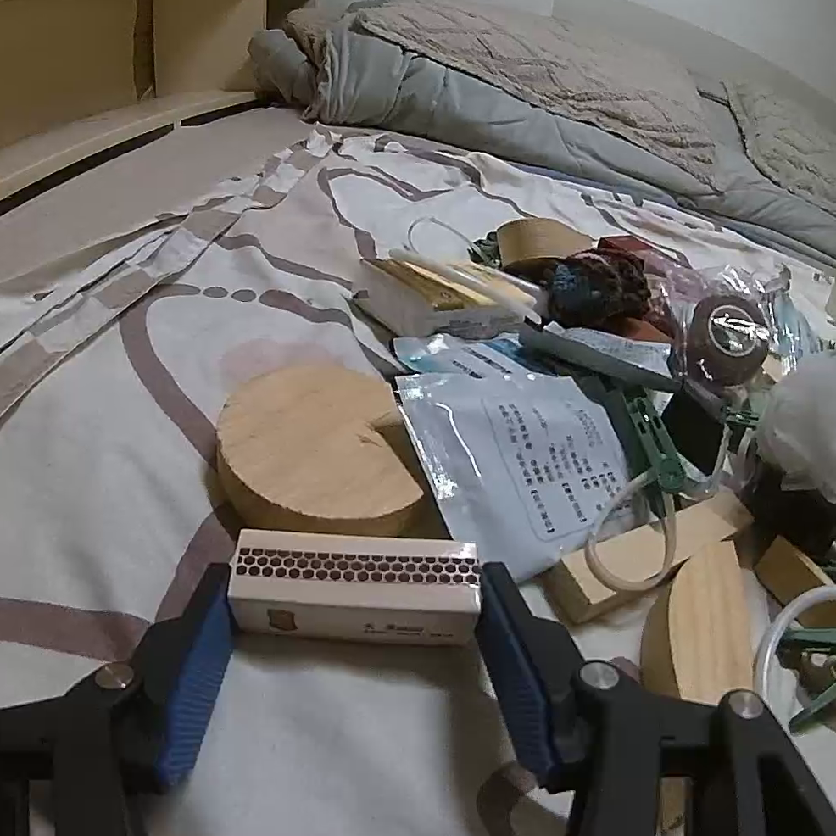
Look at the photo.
Q1. Width across the pale matchbox, please.
A1. 2.4 cm.

Q2. Quick question, how long is the pale matchbox?
A) 9.4 cm
B) 5.4 cm
C) 3.1 cm
D) 16.5 cm
A2. B

Q3. Depth reading at the pale matchbox?
A) 5.3 cm
B) 7.5 cm
C) 10.5 cm
A3. C

Q4. Estimate how far from the lens the round wooden block is.
A) 26.5 cm
B) 8.0 cm
C) 4.4 cm
D) 14.6 cm
A4. D

Q5. How far does the round wooden block seen at [314, 457] sit from the pale matchbox seen at [357, 599]?
A) 10.6 cm
B) 22.1 cm
C) 5.1 cm
D) 46.3 cm
A5. C

